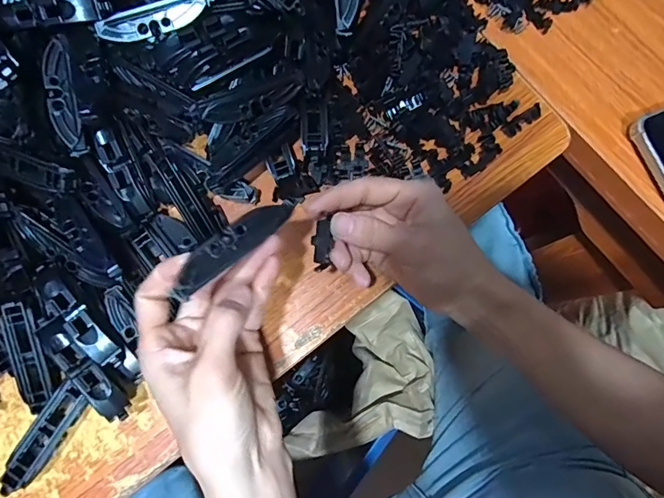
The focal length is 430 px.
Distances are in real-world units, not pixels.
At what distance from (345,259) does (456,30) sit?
8.52 inches

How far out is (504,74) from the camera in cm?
33.6

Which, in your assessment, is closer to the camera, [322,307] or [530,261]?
[322,307]

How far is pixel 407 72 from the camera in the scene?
32.8 cm

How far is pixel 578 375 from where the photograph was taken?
0.290 m

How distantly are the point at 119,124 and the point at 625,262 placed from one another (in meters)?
0.466

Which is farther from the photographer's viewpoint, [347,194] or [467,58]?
[467,58]

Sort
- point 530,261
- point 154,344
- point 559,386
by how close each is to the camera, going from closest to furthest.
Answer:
point 154,344 → point 559,386 → point 530,261

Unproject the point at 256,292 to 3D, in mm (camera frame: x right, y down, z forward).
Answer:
(-44, 25, 249)

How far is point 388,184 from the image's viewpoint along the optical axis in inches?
10.46

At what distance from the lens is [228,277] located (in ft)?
0.839

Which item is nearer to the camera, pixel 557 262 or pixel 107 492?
pixel 107 492

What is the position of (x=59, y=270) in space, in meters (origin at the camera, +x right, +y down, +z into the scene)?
(-0.180, 0.014, 0.281)

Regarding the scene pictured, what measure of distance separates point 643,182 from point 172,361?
36.3cm

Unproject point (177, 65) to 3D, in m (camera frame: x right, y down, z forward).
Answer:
(-0.107, -0.127, 0.293)

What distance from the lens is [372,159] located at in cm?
32.9

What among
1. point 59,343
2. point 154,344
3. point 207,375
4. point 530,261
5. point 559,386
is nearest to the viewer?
point 207,375

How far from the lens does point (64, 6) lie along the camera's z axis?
0.897 ft

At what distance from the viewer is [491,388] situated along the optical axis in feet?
1.455

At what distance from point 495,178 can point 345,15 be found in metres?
0.163

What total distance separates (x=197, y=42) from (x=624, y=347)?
24.29 inches

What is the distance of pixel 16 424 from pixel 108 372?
83 mm

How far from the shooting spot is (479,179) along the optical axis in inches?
13.08
